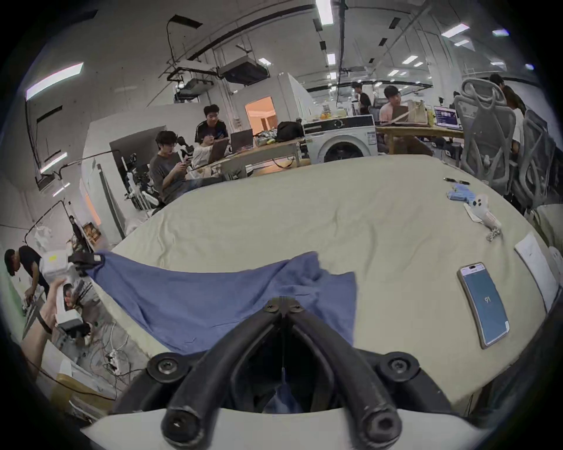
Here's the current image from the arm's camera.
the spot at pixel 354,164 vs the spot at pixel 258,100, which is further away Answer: spot at pixel 258,100
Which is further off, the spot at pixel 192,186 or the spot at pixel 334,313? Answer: spot at pixel 192,186
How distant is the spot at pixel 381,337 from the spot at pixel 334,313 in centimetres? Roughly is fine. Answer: 7
